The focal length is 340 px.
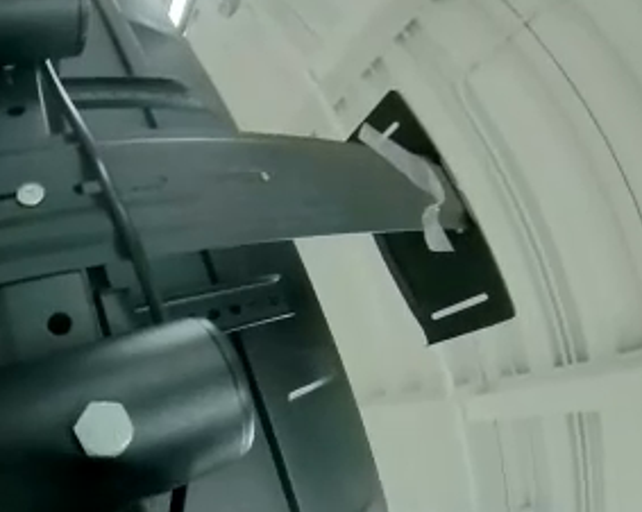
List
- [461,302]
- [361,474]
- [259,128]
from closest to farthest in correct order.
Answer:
[361,474]
[461,302]
[259,128]

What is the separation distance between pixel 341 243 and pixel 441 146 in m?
0.68

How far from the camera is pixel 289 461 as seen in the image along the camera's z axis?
19.8 cm

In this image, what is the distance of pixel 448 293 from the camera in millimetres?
370

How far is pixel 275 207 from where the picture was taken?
17.0 cm

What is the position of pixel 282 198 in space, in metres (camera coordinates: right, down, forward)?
(-0.018, -0.028, 0.174)

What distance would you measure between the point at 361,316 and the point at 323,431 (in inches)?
64.57

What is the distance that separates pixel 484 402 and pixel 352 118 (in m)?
1.32

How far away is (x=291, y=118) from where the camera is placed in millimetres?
1757

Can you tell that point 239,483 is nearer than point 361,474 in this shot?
Yes

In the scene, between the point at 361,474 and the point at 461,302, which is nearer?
the point at 361,474

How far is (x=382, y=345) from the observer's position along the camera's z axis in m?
1.78

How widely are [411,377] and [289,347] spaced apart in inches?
62.09

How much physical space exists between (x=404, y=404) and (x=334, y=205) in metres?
1.58

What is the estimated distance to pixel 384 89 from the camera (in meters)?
1.60

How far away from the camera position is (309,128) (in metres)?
1.85

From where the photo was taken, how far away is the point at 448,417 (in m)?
1.40

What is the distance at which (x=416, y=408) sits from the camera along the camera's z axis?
151.2cm

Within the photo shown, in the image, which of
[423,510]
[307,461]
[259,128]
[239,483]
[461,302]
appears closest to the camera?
[239,483]

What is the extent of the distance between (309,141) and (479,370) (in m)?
1.49

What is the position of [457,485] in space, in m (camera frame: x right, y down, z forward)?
(0.693, 0.948, 1.384)

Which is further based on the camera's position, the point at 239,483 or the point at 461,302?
the point at 461,302

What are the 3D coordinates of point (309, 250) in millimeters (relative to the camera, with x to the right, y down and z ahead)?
(-63, -33, 2055)
